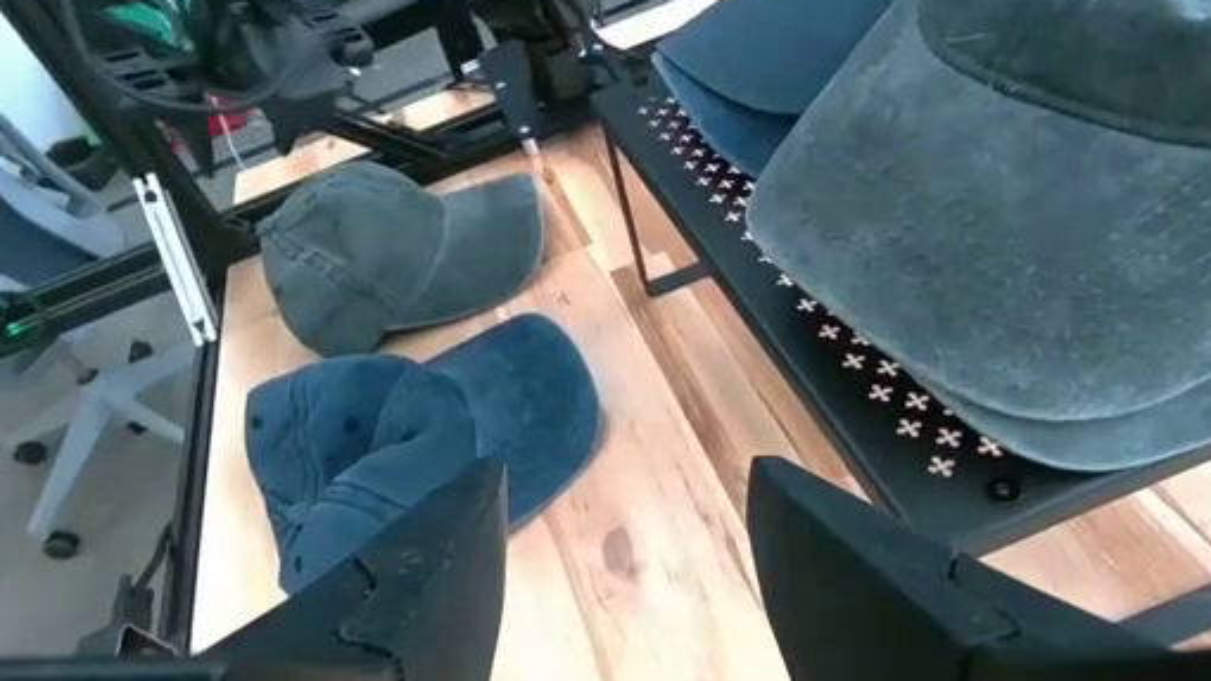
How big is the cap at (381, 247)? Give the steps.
Real size ≈ 21.2 cm
Edges: (272, 287), (538, 192)
Size in the image = √((538 − 272)² + (287 − 192)²) = 282 px
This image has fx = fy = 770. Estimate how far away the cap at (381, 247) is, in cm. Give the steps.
Distance from the camera = focal length × real size / size in the image = 770 × 21.2 / 282 = 57.9 cm
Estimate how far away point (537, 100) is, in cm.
74.0
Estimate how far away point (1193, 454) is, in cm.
20.0
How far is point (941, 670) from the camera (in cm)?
6.2
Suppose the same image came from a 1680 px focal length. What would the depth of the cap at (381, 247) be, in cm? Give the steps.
Distance from the camera = focal length × real size / size in the image = 1680 × 21.2 / 282 = 126.3 cm
